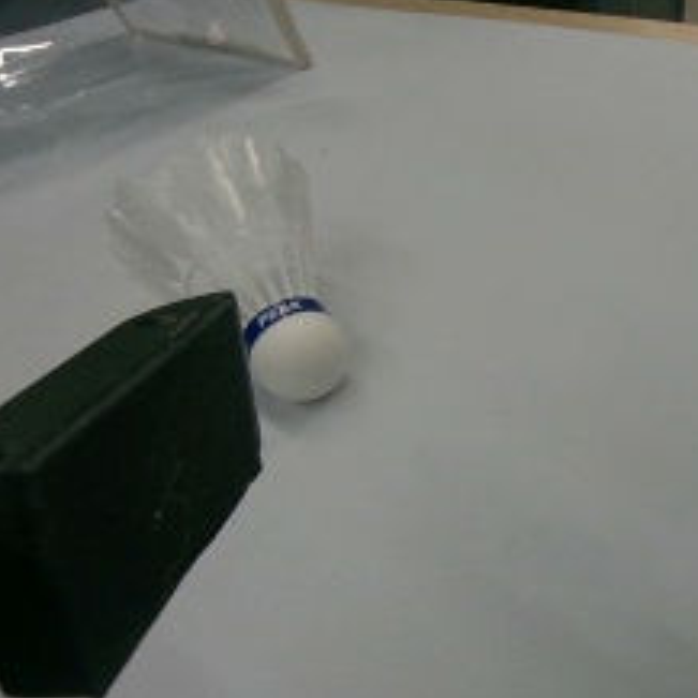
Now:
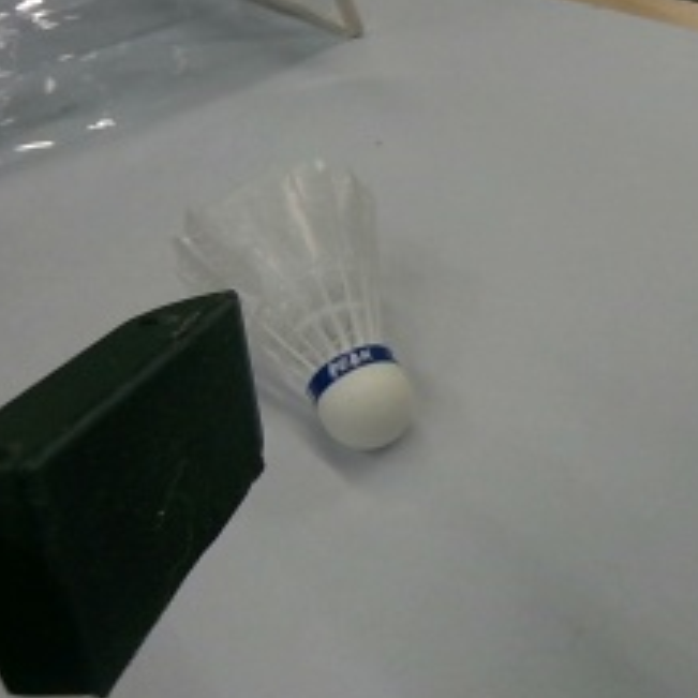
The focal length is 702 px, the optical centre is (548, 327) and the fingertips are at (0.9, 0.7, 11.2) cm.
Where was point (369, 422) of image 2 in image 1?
[301, 372]
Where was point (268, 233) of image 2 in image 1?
[195, 198]
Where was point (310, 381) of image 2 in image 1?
[242, 335]
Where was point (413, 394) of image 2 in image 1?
[348, 348]
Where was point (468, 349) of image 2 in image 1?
[405, 311]
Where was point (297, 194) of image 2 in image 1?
[223, 162]
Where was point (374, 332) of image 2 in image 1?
[306, 289]
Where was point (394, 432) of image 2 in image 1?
[327, 384]
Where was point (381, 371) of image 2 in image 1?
[311, 320]
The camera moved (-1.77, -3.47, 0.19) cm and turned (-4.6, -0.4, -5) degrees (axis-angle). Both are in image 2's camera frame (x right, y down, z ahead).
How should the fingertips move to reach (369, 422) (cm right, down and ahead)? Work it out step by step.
In image 1: (301, 372)
Lens distortion: small
With the camera's turn undone = (301, 372) rotated by (4.6, 0.4, 5) degrees = (306, 294)
Parallax in y = 294 - 422 = -128 px
Pixels from centre = 294 - 327 = -33 px
Depth = (focal length * move down - pixels from centre * move ahead) / parallax = (702 * (-3.47) - (-33) * 0.19) / (-128) = (-2435.94 - (-6.27)) / (-128) = -2429.67 / (-128) = 19.0 cm
Right of the camera = (x - centre x) * depth / focal length = (369 - 548) * 19.0 / 702 = -4.8 cm
Down from the camera = (y - centre y) * depth / focal length = (422 - 327) * 19.0 / 702 = 2.6 cm
From the fingertips = (right, down, depth) - fingertips = (-4.8, 2.6, 19.0) - (0.9, 0.7, 11.2) = (-5.7, 1.9, 7.8) cm
Would the fingertips close on that exact spot? no
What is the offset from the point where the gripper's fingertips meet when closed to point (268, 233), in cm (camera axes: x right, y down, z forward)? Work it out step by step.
In image 1: (195, 198)
Lens distortion: small
With the camera's turn undone = (195, 198) rotated by (4.6, 0.4, 5) degrees = (209, 109)
Parallax in y = 109 - 233 = -124 px
Pixels from centre = 109 - 327 = -218 px
Depth = (focal length * move down - pixels from centre * move ahead) / parallax = (702 * (-3.47) - (-218) * 0.19) / (-124) = (-2435.94 - (-41.42)) / (-124) = -2394.52 / (-124) = 19.3 cm
Right of the camera = (x - centre x) * depth / focal length = (268 - 548) * 19.3 / 702 = -7.7 cm
Down from the camera = (y - centre y) * depth / focal length = (233 - 327) * 19.3 / 702 = -2.6 cm
From the fingertips = (right, down, depth) - fingertips = (-7.7, -2.6, 19.3) - (0.9, 0.7, 11.2) = (-8.6, -3.3, 8.1) cm
Would the fingertips close on that exact spot? no
